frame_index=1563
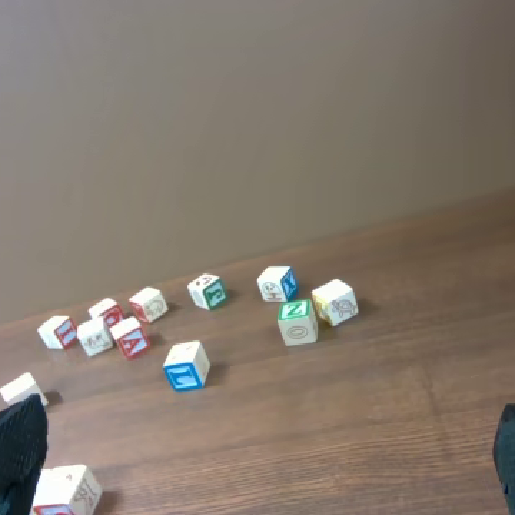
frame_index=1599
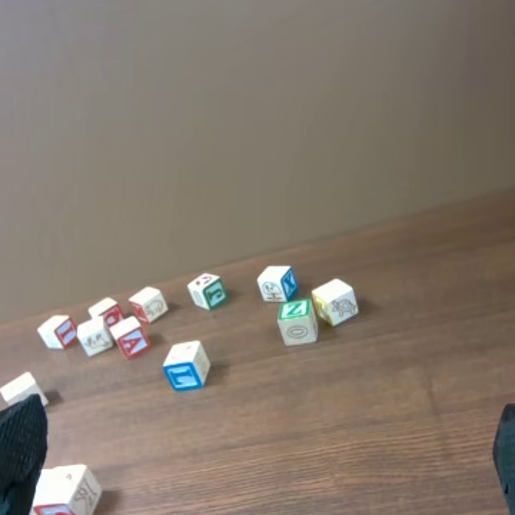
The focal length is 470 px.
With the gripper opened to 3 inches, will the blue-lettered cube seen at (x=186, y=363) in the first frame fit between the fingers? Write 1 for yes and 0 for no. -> 1
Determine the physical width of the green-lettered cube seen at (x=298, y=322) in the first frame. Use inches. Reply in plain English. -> 1.3 inches or so.
